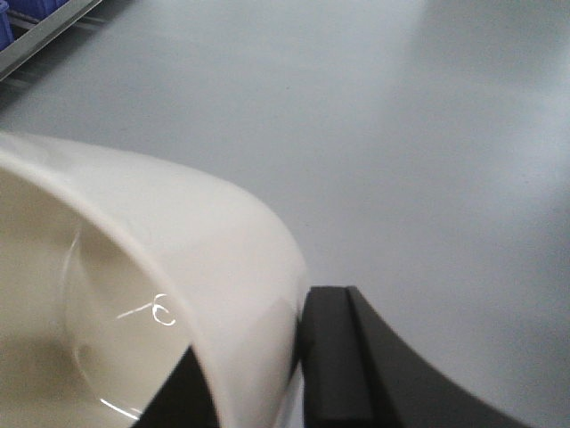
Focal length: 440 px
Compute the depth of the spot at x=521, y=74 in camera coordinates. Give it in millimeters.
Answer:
1834 mm
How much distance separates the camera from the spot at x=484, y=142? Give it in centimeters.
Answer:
158.8 cm
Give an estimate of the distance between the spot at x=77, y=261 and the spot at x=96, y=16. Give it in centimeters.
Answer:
240.6 cm
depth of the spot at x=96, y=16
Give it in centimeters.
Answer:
220.6 cm
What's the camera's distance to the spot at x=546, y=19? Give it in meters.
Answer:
2.104 m
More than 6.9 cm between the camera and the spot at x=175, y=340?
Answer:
Yes
